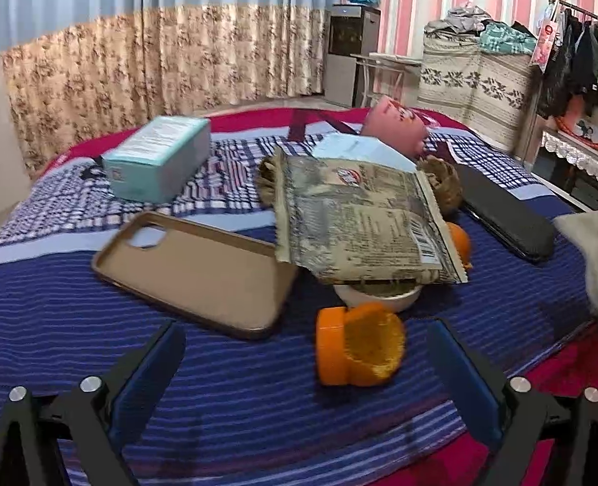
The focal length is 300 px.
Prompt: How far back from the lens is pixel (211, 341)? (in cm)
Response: Around 16 cm

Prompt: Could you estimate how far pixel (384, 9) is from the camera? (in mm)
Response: Around 2087 mm

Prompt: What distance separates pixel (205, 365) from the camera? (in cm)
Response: Around 15 cm

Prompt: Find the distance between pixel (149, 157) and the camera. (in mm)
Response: Around 237 mm

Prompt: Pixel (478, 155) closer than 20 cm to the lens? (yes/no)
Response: No

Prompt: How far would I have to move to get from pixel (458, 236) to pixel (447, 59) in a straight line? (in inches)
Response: Around 81 in

